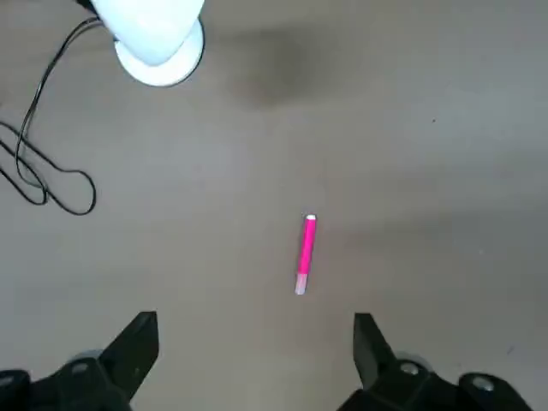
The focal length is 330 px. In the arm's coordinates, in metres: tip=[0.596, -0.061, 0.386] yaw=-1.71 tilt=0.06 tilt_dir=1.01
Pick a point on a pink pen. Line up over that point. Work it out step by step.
Pink pen: at (309, 231)
Where the gripper would land: (288, 217)
Gap right in the image ≈ 0.034 m
Gap up in the image ≈ -0.021 m
Image right, in the arm's axes = (cos(yaw), sin(yaw)) = (cos(-1.71), sin(-1.71)) = (-0.139, -0.990)
Image up, in the arm's axes = (-sin(yaw), cos(yaw)) = (0.990, -0.139)
Move = gap right × image right + gap up × image up = 0.034 × (-0.139, -0.990) + (-0.021) × (0.990, -0.139) = (-0.026, -0.031) m
New position = tip + move = (0.596, -0.061) + (-0.026, -0.031) = (0.570, -0.092) m
Length of the move = √((-0.026)² + (-0.031)²) = 0.040 m
Lined up already (within 0.02 m)? 0.040 ≥ 0.02, so no
